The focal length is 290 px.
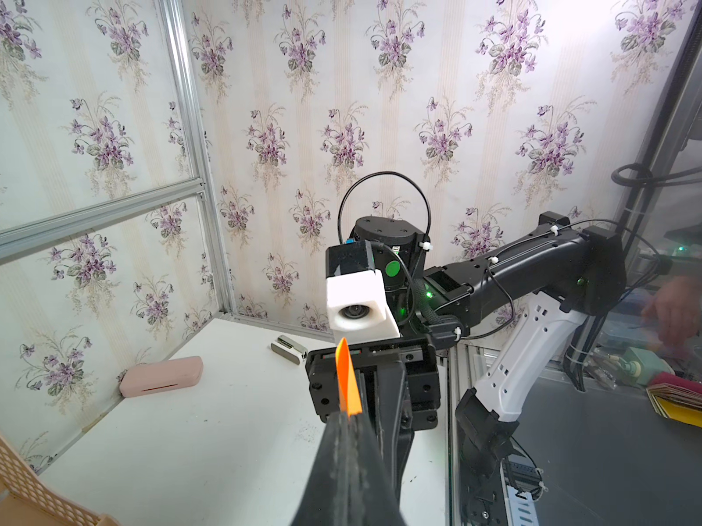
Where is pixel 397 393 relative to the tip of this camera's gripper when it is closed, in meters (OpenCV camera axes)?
(0.030, 0.031, 0.099)

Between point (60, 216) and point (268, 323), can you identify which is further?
point (268, 323)

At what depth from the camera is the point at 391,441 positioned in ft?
0.57

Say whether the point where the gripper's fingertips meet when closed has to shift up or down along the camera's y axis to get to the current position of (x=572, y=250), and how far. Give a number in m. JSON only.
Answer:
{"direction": "up", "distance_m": 0.064}

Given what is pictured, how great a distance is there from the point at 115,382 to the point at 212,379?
0.21 meters

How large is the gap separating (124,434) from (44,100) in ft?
1.98

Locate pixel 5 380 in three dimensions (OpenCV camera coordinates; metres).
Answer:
(-0.593, 0.188, 0.508)

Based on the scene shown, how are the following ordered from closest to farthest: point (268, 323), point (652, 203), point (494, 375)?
point (494, 375) < point (652, 203) < point (268, 323)

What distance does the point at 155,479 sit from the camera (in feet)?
1.73

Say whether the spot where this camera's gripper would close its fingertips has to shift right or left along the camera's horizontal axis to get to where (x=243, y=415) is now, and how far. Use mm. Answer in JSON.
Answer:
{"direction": "left", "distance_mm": 231}

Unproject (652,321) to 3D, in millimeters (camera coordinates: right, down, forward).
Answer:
(714, 129, 696)

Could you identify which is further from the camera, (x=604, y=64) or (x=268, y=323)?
(x=268, y=323)

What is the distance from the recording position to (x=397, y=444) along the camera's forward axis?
0.18 meters

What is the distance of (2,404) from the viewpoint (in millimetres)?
509

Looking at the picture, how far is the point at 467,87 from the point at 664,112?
0.34m

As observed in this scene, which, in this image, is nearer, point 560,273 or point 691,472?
point 560,273

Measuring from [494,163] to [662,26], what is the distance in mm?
312

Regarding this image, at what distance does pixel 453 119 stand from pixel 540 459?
0.67m

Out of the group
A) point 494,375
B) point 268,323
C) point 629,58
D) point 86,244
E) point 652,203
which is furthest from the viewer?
point 268,323

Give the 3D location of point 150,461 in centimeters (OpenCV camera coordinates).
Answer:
(-37.4, 34.7, 55.4)

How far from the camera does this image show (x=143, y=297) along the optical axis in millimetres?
741

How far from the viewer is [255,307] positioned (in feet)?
3.33

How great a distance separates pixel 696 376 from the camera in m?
0.69

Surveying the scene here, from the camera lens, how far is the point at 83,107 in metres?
0.57

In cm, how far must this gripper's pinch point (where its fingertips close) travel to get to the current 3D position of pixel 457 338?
23.1

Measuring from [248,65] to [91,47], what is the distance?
0.995ft

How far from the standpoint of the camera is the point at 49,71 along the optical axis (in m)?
0.52
